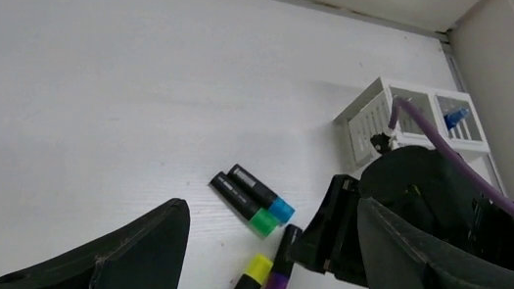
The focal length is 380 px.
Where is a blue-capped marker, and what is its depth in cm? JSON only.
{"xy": [282, 212], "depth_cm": 52.2}
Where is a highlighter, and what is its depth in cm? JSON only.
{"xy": [255, 276], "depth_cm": 47.0}
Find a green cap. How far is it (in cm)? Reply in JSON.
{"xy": [262, 221], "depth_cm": 50.4}
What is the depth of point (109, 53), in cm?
52.2
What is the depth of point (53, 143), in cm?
44.6
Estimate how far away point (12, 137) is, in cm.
42.9
